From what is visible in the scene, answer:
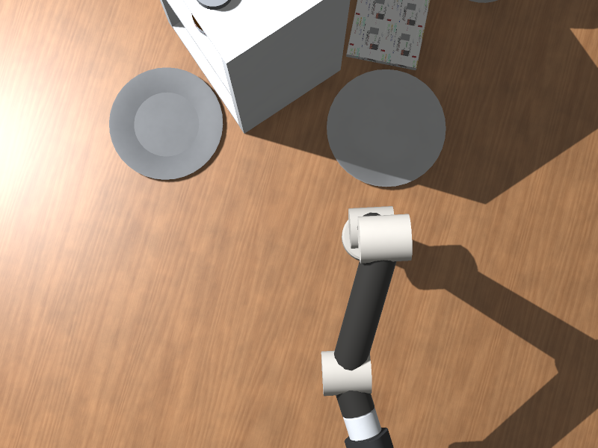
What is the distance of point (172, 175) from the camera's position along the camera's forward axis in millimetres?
2520

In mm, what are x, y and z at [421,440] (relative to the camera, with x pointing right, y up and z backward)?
(235, -418, -2481)

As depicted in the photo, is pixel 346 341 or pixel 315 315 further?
pixel 315 315

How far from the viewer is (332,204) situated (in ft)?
8.30

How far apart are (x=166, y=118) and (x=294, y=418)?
63.9 centimetres

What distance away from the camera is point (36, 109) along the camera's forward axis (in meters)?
2.55

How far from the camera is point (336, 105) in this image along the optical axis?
253.1cm

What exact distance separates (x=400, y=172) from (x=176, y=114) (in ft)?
1.49

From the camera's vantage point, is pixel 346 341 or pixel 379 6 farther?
pixel 379 6

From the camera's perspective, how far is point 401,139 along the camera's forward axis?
2538mm

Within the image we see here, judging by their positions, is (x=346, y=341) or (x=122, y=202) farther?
(x=122, y=202)

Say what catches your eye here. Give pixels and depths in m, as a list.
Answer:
- plate (386, 128): 2.540 m

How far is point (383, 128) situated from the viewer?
8.333 feet

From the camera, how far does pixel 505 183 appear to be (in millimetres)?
2532

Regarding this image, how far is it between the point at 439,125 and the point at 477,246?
0.25 m

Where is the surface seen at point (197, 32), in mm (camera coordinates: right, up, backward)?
(-176, 334, -2243)

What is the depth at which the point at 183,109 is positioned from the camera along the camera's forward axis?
2.54m

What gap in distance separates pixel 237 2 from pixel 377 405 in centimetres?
90.9
